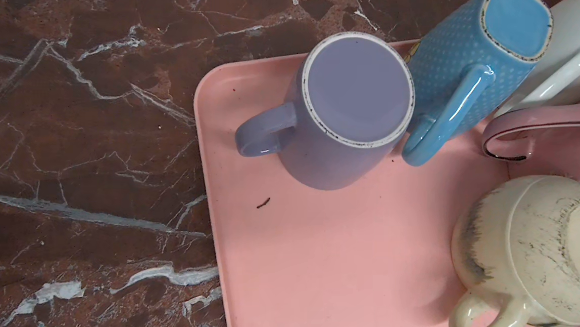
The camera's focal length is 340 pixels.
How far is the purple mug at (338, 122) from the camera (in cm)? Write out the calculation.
Actual span ≈ 7.2 cm
Edges: (294, 80), (379, 161)
Apparent span = √((379 − 294)² + (161 − 80)²) = 117 px
Depth = focal length × actual span / apparent span = 340 × 7.2 / 117 = 20.9 cm
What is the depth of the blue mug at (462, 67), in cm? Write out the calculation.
Actual span ≈ 7.0 cm
Edges: (431, 30), (496, 107)
Apparent span = √((496 − 431)² + (107 − 30)²) = 101 px
Depth = focal length × actual span / apparent span = 340 × 7.0 / 101 = 23.6 cm
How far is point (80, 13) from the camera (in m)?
0.291
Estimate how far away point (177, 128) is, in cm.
28.3
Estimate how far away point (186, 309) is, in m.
0.256
